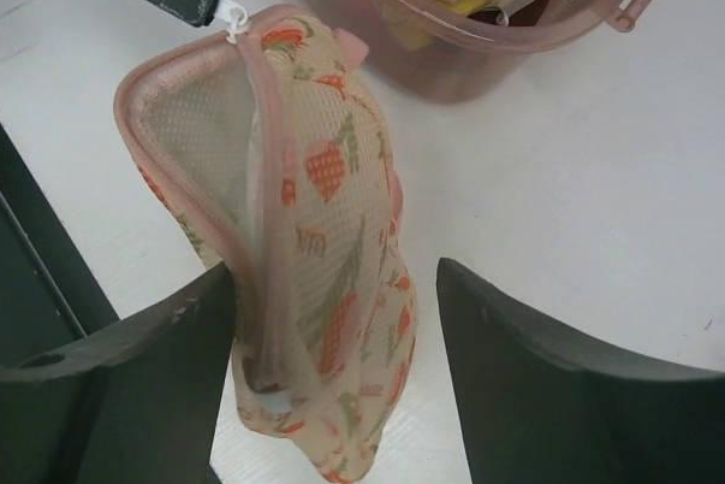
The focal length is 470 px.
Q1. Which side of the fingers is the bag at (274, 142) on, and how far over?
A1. 18 mm left

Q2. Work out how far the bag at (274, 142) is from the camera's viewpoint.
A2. roughly 136 mm

